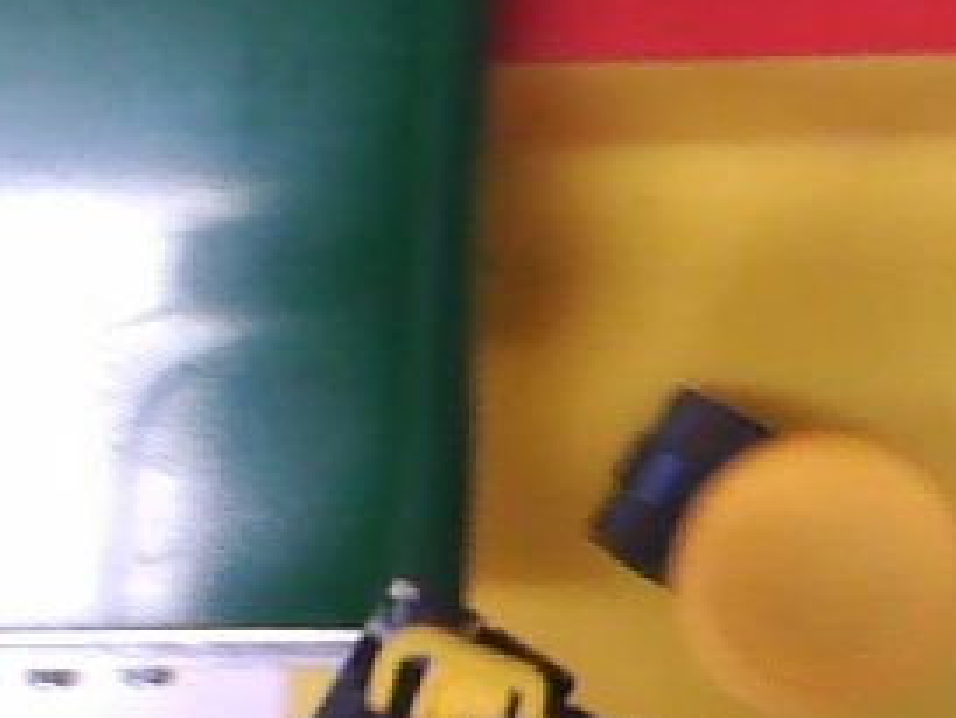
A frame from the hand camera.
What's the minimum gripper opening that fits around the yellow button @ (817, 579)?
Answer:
1.5 inches
